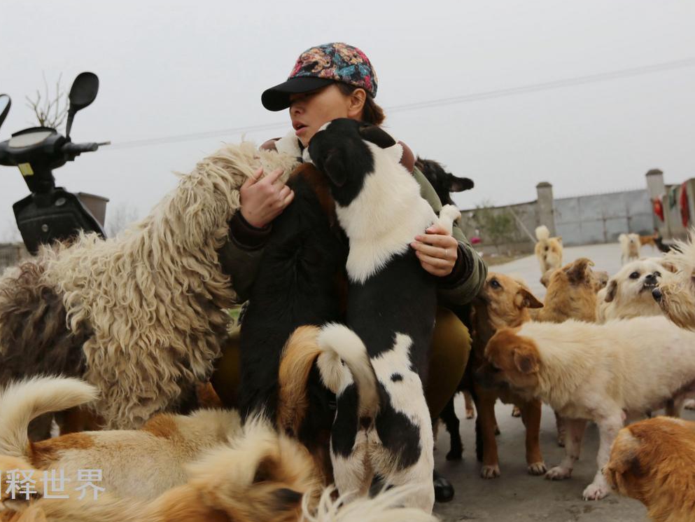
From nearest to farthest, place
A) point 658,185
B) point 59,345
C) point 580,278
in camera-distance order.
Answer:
point 59,345 → point 580,278 → point 658,185

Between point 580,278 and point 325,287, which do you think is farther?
point 580,278

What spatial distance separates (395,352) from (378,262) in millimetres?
355

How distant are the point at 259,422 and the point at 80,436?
55 cm

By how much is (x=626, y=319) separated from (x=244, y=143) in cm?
248

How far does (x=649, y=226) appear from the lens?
78.6 feet

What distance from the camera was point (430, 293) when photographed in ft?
8.27

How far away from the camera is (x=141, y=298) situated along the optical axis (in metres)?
2.50

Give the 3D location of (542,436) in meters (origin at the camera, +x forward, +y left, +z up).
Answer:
(4.13, -1.20, -1.07)

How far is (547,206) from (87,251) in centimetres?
2299

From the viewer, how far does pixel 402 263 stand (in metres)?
2.45

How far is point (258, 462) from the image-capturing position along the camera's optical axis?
1.62 meters

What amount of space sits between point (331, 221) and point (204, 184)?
505 mm

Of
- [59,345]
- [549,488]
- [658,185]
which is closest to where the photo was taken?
[59,345]

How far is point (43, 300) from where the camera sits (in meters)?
2.53

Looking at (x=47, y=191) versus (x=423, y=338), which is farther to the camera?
(x=47, y=191)

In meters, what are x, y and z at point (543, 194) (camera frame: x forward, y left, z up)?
(24.07, -7.04, 2.39)

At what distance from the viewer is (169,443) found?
2200mm

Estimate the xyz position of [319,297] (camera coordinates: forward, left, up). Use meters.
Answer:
(2.51, 0.10, -0.14)

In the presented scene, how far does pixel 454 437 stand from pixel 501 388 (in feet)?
1.85

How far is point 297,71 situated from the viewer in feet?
9.40

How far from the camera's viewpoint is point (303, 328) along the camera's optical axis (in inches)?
90.6

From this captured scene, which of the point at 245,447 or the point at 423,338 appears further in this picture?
the point at 423,338
